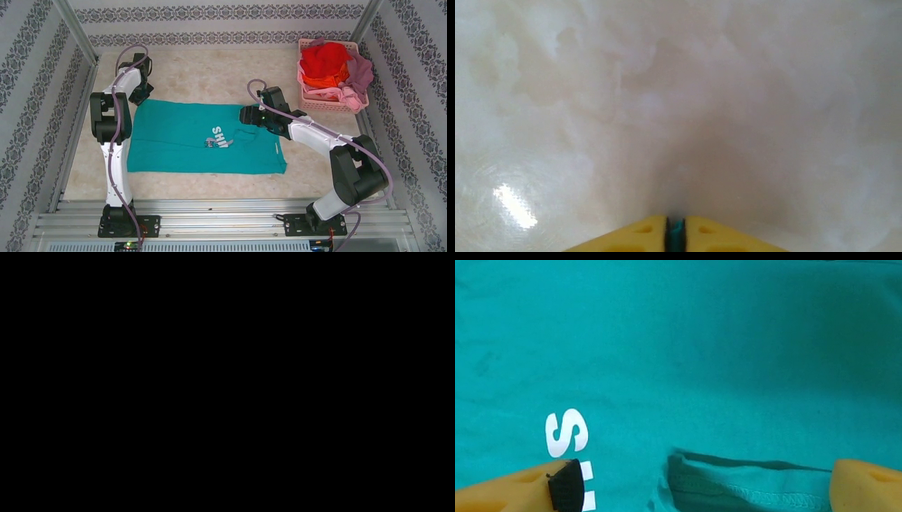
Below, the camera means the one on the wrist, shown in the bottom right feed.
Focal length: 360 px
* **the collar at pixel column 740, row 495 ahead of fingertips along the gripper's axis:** 5.1 cm.
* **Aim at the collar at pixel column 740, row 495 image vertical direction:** Down.
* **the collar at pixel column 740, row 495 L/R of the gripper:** Right.
